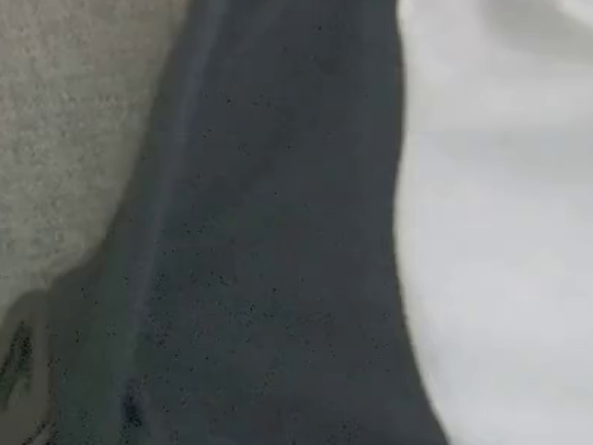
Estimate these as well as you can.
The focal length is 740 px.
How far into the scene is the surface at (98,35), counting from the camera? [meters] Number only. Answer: 0.112
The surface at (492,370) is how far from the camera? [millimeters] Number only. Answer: 126
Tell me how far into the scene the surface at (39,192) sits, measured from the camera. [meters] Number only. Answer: 0.099
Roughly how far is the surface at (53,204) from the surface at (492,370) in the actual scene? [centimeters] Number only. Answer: 7.1
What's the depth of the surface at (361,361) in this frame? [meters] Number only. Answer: 0.117
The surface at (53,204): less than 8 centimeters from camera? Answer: No
